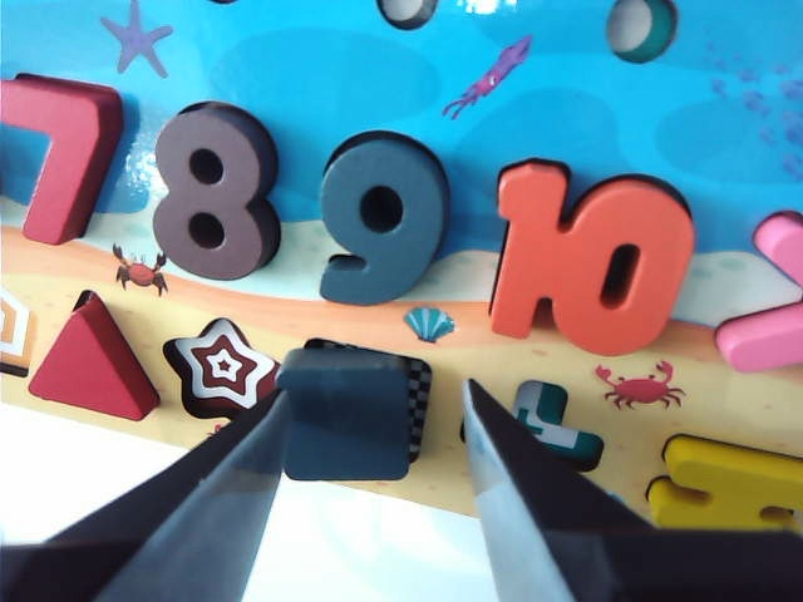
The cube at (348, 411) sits 8 millimeters from the gripper's fingertips.
